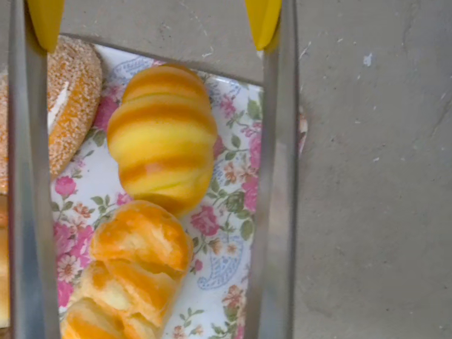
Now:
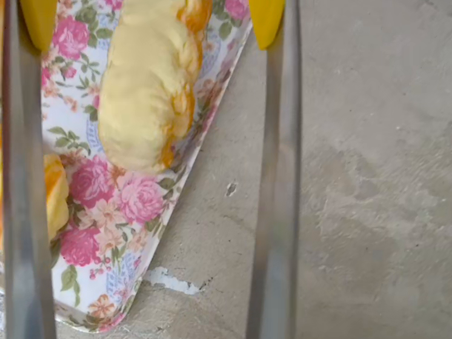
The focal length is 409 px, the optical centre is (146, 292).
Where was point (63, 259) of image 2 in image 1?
out of view
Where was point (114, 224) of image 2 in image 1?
out of view
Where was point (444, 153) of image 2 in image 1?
out of view
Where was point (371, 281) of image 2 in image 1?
out of view
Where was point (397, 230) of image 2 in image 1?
out of view
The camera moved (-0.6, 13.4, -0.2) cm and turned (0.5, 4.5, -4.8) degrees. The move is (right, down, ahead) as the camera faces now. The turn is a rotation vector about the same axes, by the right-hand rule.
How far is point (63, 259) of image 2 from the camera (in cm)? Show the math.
Match in image 1: out of view, so can't triangulate
Depth by eye ≈ 26.1 cm
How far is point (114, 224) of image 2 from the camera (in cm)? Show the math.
Match in image 1: out of view, so can't triangulate
Depth by eye ≈ 26.2 cm
